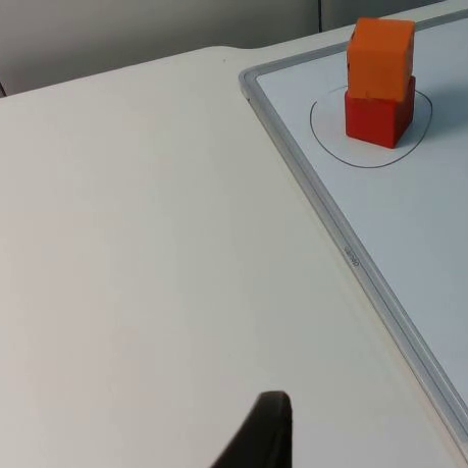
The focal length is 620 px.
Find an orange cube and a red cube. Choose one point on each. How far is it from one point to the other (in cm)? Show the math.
Orange cube: at (380, 48), depth ≈ 52.3 cm
Red cube: at (377, 121), depth ≈ 57.4 cm
Difference in the image plane ≈ 5.0 cm
Depth difference = 57.4 − 52.3 = 5.1 cm
Total distance = √(difference in the image plane² + depth difference²) = √(5.0² + 5.1²) = 7.1 cm
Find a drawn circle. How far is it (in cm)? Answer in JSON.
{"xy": [357, 153], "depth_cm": 59.2}
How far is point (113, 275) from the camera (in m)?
0.515
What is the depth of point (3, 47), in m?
0.715
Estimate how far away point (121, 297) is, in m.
0.499
